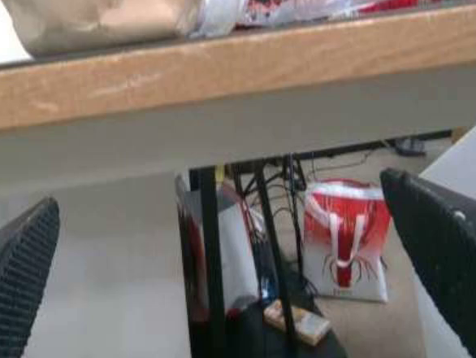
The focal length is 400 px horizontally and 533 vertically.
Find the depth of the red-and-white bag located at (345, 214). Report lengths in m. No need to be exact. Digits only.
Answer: 1.35
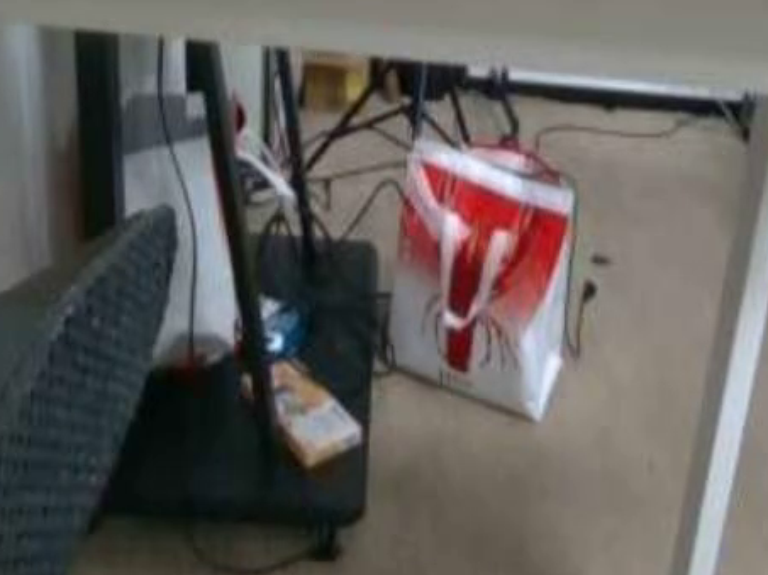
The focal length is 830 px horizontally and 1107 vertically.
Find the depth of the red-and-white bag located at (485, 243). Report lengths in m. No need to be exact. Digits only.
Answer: 1.33
